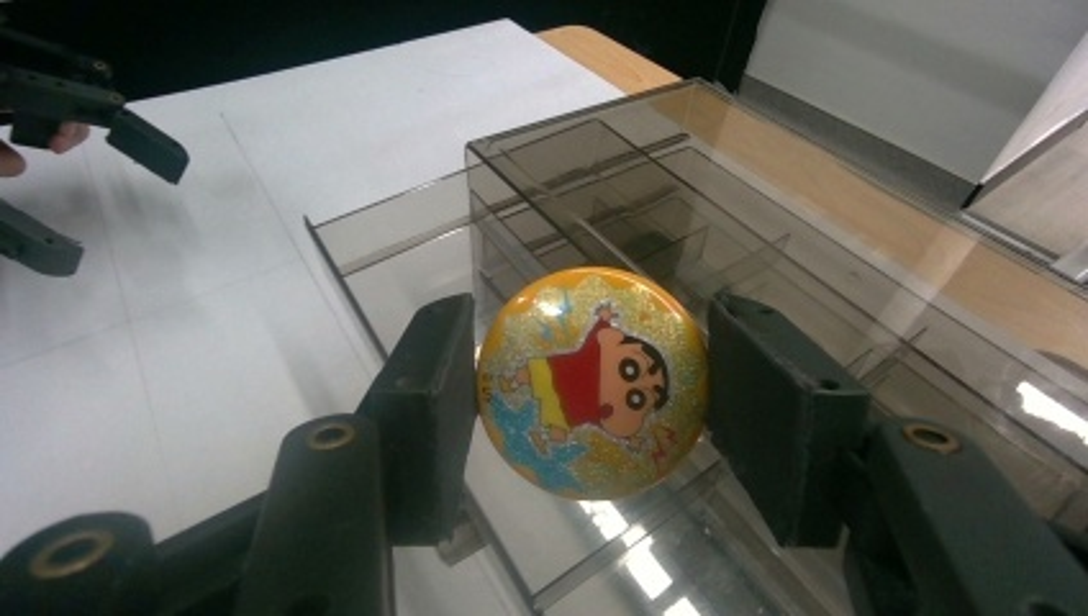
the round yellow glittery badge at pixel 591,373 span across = 3.7 centimeters
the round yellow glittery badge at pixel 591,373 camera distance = 8.5 centimeters
